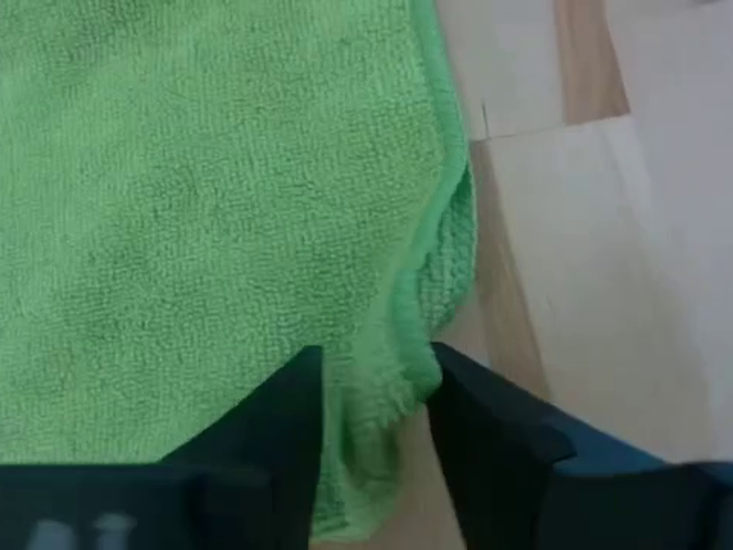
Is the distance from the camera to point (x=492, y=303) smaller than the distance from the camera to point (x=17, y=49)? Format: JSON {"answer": true}
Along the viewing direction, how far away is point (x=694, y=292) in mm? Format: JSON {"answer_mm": 121}
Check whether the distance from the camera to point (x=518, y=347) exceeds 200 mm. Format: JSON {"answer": false}
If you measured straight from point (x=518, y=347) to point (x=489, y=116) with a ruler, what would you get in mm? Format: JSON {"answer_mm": 63}
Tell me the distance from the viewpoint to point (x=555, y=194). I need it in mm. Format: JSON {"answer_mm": 131}
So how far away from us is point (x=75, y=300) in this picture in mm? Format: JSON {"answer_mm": 134}
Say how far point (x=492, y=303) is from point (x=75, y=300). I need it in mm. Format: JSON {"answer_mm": 114}
